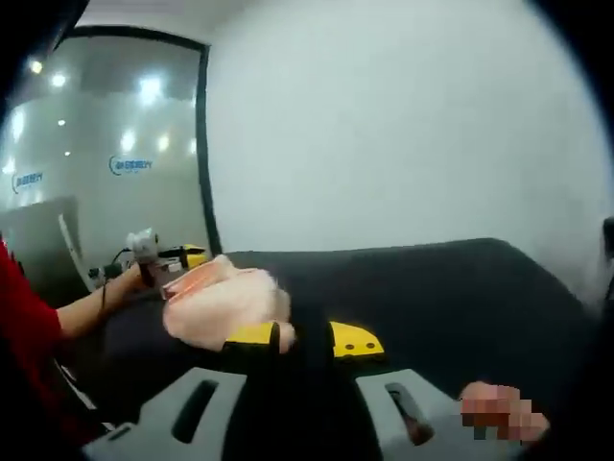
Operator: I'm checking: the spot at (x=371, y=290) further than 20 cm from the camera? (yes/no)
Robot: yes
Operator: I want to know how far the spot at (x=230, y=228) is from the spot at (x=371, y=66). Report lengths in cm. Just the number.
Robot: 97.9
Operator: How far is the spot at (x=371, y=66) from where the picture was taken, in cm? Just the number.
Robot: 49.6
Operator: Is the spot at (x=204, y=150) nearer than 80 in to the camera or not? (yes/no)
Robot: yes
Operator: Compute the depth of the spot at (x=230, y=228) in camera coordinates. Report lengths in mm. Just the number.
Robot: 1020
